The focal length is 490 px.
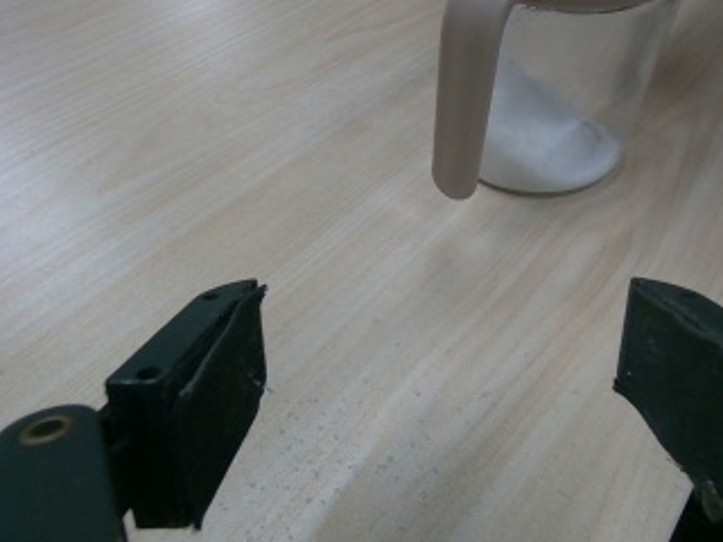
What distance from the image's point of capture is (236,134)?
239 mm

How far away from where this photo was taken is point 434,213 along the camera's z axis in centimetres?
19.6

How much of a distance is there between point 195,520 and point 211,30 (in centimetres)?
31.6

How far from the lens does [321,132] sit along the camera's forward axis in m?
0.236

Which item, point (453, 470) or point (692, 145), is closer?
point (453, 470)

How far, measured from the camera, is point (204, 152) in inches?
9.13

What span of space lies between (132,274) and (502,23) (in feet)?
0.496

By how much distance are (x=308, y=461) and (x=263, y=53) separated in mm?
241

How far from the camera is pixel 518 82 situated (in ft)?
0.538

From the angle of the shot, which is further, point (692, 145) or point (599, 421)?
point (692, 145)

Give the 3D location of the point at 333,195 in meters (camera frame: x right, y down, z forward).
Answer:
(-0.011, -0.032, 0.208)

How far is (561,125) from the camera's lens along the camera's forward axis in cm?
17.2

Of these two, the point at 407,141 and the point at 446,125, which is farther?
the point at 407,141

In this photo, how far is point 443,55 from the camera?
0.138 m

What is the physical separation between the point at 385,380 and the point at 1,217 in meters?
0.174

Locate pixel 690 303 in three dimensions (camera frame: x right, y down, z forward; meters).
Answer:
(0.056, 0.006, 0.078)

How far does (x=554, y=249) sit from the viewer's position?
0.178 metres

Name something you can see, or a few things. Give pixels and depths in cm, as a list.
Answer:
- pale clasp (462, 102): 14.2 cm
- jar (559, 125): 17.2 cm
